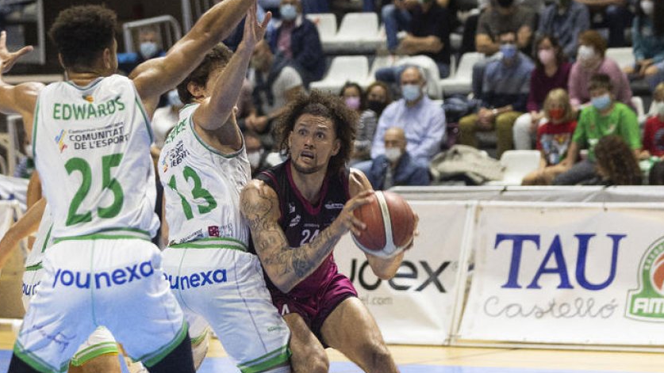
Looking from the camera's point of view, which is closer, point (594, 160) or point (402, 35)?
point (594, 160)

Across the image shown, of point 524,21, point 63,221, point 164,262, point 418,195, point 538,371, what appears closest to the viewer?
point 63,221

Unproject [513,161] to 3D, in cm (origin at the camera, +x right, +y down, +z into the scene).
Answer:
(184, -26, 1433)

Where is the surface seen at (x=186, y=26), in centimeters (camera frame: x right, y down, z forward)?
(-187, -207, 1813)

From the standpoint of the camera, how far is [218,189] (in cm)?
607

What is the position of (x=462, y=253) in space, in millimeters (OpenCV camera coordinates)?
(1053, 546, 11449)

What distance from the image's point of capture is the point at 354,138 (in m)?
6.11

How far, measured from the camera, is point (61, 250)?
16.3ft

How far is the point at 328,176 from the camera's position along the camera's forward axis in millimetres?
6073

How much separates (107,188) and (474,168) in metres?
9.35

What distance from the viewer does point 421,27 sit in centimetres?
1628

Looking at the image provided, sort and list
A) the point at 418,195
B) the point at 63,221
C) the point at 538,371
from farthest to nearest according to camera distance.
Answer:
the point at 418,195 → the point at 538,371 → the point at 63,221

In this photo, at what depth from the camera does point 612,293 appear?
10.9 m

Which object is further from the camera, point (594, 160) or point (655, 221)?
point (594, 160)

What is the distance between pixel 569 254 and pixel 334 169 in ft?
17.5

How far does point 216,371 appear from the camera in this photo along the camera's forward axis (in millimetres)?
10241

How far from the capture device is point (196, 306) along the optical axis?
5873 millimetres

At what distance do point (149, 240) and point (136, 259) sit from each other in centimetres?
23

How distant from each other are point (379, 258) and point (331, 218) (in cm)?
37

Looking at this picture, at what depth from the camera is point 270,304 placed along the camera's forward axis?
19.1 feet

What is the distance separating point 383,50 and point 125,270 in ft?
40.4

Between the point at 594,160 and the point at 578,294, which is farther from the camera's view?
the point at 594,160

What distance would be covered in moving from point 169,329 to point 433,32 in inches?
458
